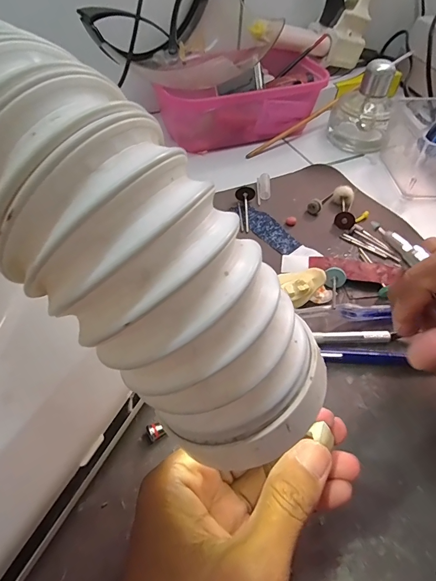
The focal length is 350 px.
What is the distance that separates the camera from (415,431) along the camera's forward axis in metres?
0.210

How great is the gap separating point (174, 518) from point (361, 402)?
139 millimetres

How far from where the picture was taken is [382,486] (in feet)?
0.624

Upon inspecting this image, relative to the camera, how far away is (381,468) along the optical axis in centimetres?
19.6

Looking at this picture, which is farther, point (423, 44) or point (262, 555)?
point (423, 44)

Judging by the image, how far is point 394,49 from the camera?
541mm

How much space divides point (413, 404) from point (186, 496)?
0.157m

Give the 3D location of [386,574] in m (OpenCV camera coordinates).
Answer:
(0.080, 0.136, 0.167)

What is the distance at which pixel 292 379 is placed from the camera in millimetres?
106

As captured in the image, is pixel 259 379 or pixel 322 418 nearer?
pixel 259 379

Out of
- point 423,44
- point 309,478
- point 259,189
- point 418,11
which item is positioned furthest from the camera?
point 418,11

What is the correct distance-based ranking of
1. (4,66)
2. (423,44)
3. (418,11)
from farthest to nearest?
(418,11) > (423,44) > (4,66)

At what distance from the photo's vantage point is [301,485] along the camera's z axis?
0.450ft

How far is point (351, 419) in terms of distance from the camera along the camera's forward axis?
212 millimetres

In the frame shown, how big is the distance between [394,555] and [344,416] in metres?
0.068

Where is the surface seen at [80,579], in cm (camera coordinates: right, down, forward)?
(-6.4, 13.4, 16.2)

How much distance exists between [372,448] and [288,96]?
1.158 ft

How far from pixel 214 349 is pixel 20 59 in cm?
8.2

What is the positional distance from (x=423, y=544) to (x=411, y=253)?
146 millimetres

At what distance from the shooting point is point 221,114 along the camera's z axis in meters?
0.367

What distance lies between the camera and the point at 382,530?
0.583ft

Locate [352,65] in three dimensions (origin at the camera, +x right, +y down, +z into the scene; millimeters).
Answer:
(181, -303, 471)
